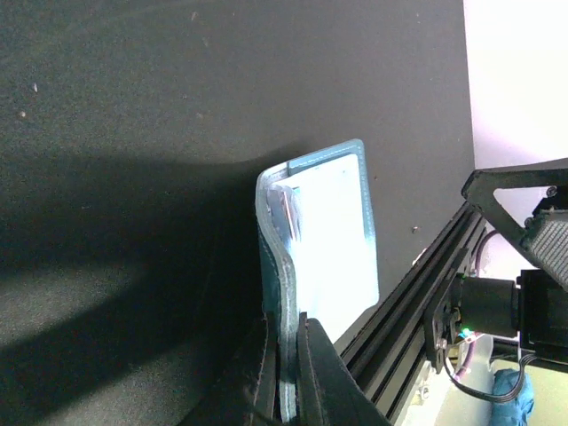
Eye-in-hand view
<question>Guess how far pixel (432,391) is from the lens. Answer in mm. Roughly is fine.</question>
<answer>346</answer>
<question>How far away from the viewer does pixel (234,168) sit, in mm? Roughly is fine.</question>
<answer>144</answer>
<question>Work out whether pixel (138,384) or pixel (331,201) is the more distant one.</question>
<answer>pixel (331,201)</answer>
